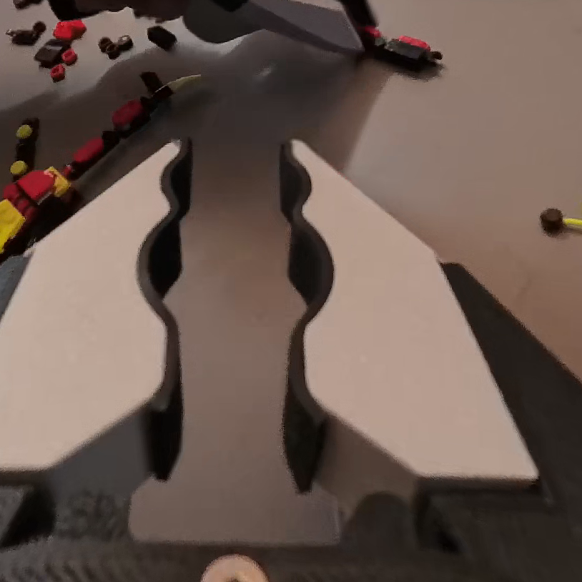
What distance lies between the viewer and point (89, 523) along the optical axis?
0.200 feet

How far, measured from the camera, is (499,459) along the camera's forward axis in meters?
0.071

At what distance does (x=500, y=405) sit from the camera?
7.7 centimetres

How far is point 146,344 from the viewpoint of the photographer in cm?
7.9

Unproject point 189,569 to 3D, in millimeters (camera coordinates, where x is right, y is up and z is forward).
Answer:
(-10, -24, 56)

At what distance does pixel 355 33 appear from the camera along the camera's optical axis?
22.9 cm

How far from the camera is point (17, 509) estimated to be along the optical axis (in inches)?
2.43

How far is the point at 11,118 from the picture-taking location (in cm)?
29.2

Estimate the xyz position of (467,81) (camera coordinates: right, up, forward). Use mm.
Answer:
(68, 85, 223)

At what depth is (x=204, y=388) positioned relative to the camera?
20.4 centimetres

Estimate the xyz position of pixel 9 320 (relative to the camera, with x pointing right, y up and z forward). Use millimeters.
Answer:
(-41, -4, 80)

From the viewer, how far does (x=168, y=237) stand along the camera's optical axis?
0.332ft
